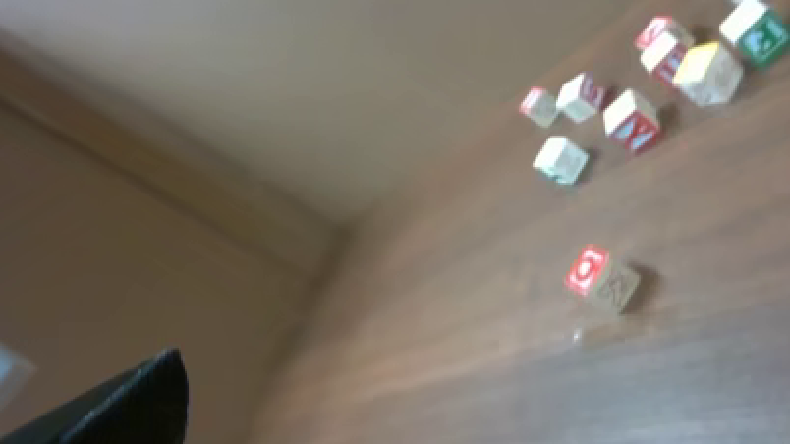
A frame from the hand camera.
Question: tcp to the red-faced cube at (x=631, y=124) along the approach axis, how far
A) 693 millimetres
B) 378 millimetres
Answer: B)

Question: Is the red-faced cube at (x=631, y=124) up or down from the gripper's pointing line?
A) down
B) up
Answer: A)

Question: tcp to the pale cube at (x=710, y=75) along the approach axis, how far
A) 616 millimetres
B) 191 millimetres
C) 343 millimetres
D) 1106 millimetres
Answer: C)

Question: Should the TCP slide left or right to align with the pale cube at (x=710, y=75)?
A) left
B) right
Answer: B)

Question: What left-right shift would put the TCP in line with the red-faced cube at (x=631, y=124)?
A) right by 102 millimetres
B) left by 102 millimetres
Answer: A)

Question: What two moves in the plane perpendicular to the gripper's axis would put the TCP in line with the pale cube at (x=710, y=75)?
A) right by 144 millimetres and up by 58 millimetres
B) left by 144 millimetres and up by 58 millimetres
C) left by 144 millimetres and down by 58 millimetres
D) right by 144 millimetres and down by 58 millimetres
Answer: D)

